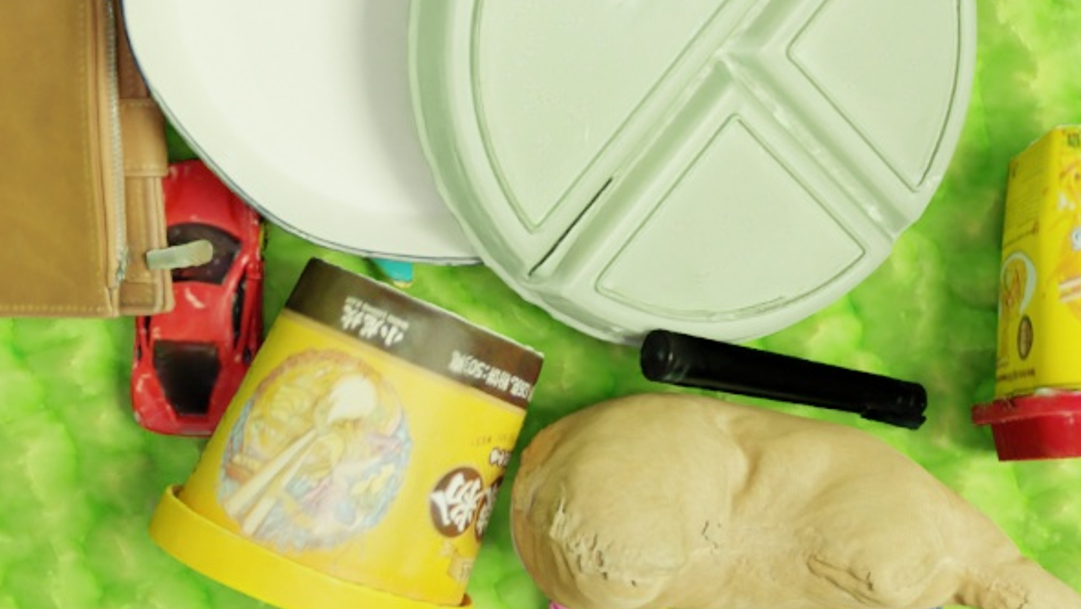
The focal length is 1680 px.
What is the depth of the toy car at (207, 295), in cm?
64.0
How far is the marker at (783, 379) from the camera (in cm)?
65.0
